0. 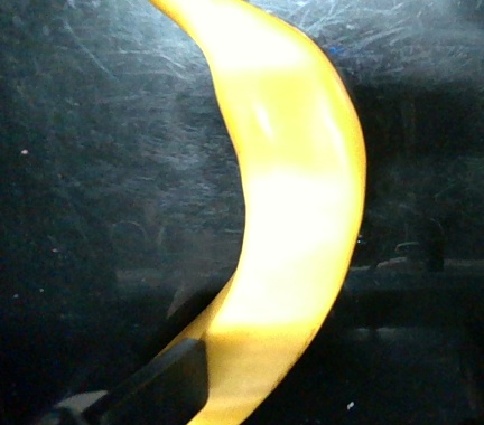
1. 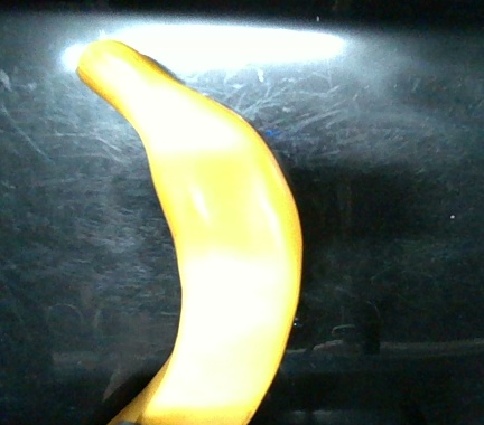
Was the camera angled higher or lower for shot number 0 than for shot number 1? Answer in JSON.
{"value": "lower"}
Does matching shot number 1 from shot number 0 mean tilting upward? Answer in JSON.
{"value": "yes"}
